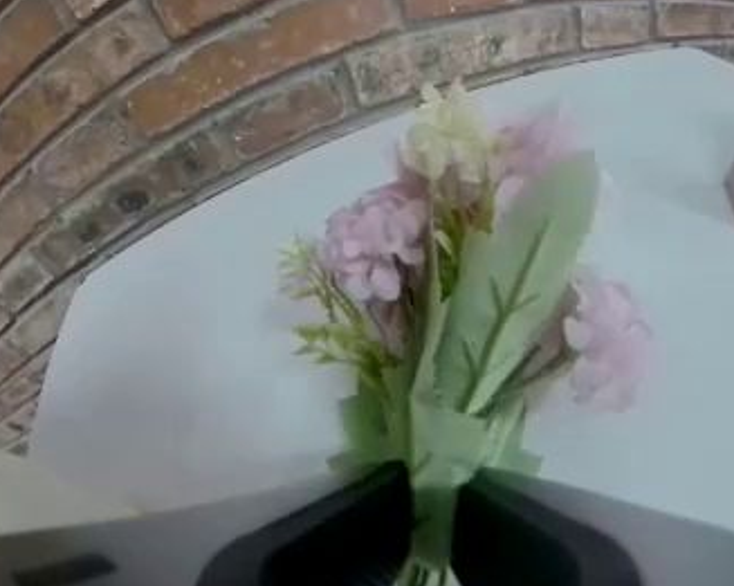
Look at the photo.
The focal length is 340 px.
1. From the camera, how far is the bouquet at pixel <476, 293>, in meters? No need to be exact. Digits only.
0.10
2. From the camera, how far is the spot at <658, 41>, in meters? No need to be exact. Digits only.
0.26
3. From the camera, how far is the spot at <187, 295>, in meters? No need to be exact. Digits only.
0.24
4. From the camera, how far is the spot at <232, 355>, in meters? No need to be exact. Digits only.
0.19
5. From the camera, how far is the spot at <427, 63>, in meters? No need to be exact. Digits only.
0.27
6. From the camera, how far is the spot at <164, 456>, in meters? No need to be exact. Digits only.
0.17
